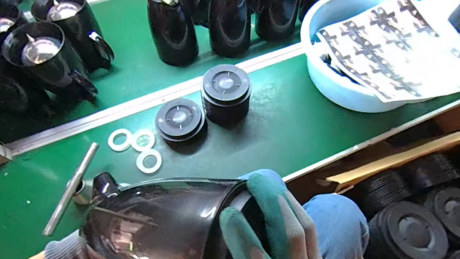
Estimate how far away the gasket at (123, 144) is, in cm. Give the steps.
Edges: (107, 140), (131, 140)
Real size ~ 6.1 cm
Size in the image = 131 - 107 = 24 px
Focal length ~ 250 px
Distance = focal length * real size / size in the image = 250 * 6.1 / 24 = 63.5 cm
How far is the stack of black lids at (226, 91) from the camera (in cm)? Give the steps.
Edges: (226, 64), (226, 127)
Real size ~ 16.3 cm
Size in the image = 127 - 64 = 63 px
Distance = focal length * real size / size in the image = 250 * 16.3 / 63 = 64.7 cm
